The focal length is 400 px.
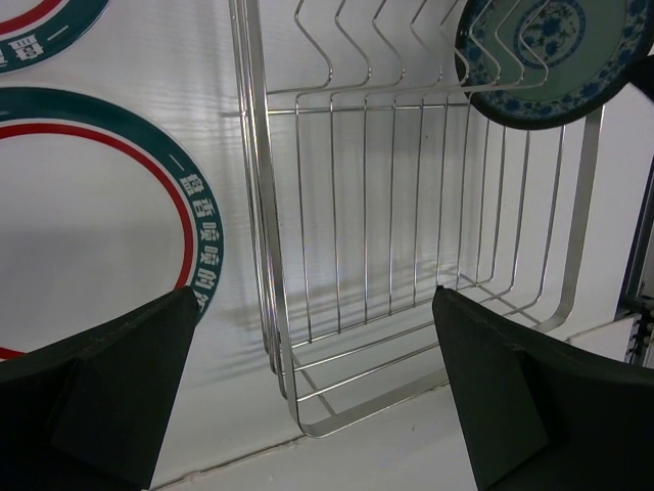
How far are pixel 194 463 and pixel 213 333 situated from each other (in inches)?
4.83

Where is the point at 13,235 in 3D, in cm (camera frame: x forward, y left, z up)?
(24.4, 19.5, 0.6)

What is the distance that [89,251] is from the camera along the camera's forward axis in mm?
266

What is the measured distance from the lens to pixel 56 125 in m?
0.240

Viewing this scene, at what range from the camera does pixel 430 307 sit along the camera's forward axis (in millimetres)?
447

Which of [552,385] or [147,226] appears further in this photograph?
[147,226]

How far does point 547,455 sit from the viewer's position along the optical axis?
2.85 inches

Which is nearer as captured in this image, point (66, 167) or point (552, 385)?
point (552, 385)

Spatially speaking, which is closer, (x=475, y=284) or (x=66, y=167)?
(x=66, y=167)

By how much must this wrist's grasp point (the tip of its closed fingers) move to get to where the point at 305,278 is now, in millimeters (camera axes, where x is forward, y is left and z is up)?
(205, 16, -10)

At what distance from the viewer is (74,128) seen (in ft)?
0.804

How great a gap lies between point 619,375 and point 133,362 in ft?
0.341

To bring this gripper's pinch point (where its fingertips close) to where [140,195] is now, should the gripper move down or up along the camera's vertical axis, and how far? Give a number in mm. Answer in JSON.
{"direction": "up", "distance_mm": 53}

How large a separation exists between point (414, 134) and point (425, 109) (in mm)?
26

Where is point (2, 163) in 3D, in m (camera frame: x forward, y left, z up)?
(0.233, 0.193, 0.049)

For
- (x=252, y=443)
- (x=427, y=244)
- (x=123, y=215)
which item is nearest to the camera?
(x=123, y=215)

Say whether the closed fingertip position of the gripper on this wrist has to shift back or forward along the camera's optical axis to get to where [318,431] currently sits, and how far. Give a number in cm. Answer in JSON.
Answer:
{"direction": "forward", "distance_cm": 11.9}

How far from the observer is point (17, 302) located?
25.3 centimetres

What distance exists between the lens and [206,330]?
32.3 cm

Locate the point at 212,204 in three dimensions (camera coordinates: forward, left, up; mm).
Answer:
(288, 85, 30)

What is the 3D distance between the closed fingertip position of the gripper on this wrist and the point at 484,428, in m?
0.072

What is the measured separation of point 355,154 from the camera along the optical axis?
0.352 metres

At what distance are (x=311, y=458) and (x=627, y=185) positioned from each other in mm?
600

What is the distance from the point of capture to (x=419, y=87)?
36.4 cm

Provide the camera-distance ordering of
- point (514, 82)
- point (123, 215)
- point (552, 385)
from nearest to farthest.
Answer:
point (552, 385), point (123, 215), point (514, 82)

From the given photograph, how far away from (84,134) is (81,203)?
0.043 meters

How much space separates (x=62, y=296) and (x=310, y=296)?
18.8cm
